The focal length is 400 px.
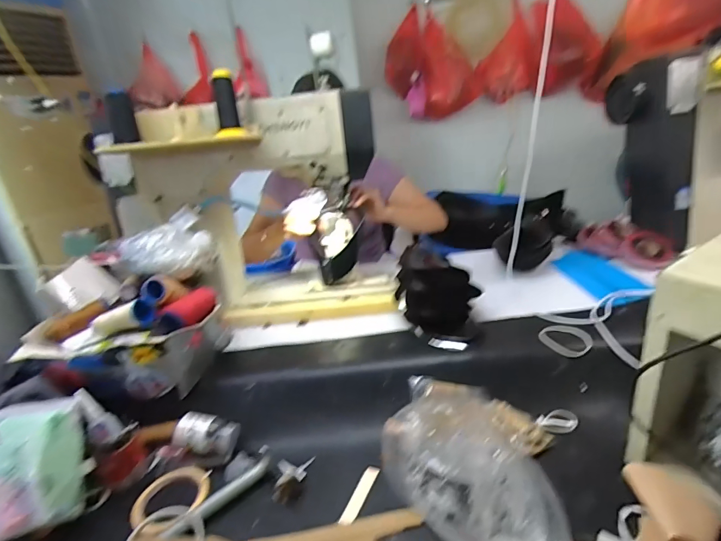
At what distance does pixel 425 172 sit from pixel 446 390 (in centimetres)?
176.8

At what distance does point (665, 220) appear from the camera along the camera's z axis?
91.2 cm

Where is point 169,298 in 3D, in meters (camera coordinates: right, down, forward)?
(-0.346, 0.050, 0.724)

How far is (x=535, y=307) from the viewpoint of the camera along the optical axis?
30.90 inches

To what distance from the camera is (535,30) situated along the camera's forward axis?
6.810 ft

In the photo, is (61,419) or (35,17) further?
(35,17)

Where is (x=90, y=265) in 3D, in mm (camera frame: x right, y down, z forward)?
(-538, -9, 798)

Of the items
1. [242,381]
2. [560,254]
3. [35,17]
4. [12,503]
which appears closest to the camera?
[12,503]

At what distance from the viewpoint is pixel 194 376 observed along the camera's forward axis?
0.672m

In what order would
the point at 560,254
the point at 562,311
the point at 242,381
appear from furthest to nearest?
the point at 560,254, the point at 562,311, the point at 242,381

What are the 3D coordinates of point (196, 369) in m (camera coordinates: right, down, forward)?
(-0.276, 0.167, 0.677)

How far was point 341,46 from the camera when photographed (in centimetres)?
240.2

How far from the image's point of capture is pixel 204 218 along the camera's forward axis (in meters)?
0.849

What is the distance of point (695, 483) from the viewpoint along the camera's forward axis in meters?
0.484

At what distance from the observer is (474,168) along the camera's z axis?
222.4 cm

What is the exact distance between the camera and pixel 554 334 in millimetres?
698

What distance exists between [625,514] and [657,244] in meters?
0.672

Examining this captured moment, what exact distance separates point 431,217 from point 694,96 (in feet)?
2.043

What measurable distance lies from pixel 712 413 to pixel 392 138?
1.866m

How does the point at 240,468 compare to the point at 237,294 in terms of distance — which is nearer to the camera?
the point at 240,468

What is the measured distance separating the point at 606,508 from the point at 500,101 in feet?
6.741

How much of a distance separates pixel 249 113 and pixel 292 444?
0.622 meters
